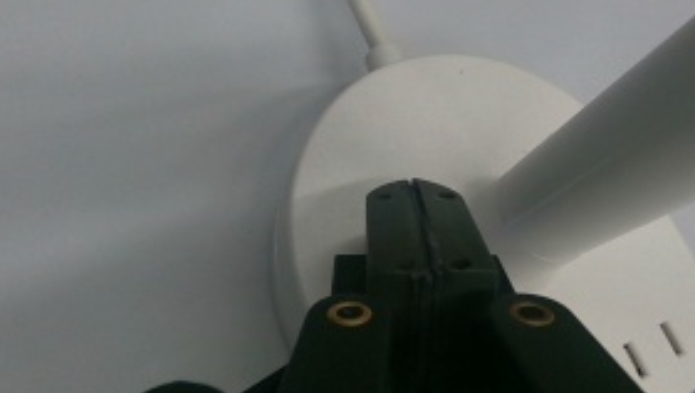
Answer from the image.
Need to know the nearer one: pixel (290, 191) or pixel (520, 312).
Pixel (520, 312)

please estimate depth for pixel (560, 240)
~100 mm

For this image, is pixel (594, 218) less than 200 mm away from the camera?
Yes

